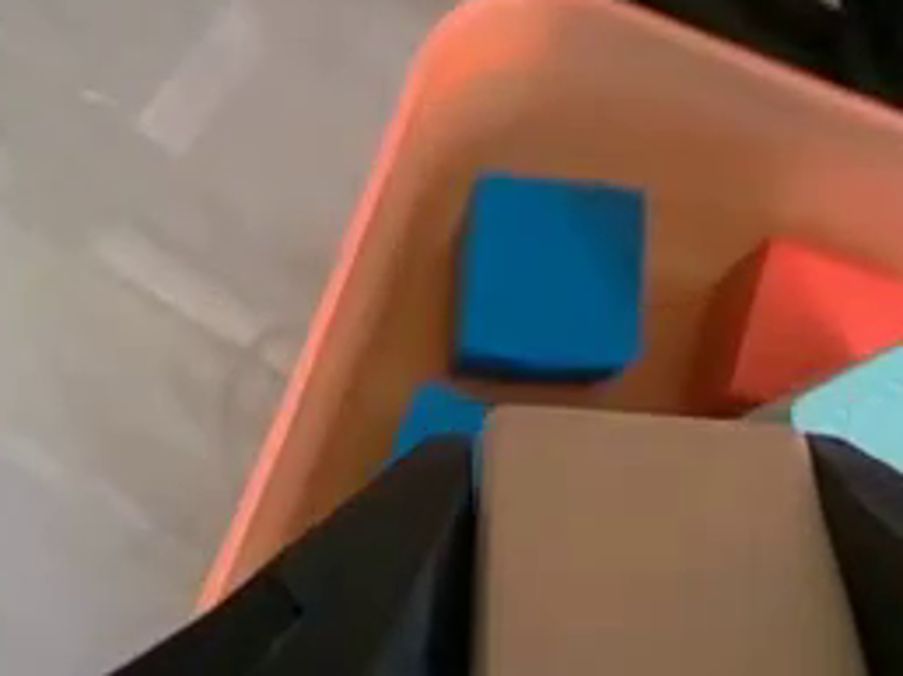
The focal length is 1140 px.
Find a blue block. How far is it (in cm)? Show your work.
Location: (554, 232)
Opposite edges: (545, 381), (558, 182)
Size in pixels = √((558 - 545)² + (381 - 182)²) = 199 px
Physical size ≈ 3.4 cm
Distance = focal length · physical size / size in pixels = 1140 · 3.4 / 199 = 19.5 cm
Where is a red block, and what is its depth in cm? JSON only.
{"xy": [810, 309], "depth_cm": 19.9}
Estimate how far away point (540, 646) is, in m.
0.08
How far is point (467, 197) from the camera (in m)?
0.20
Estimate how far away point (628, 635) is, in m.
0.08
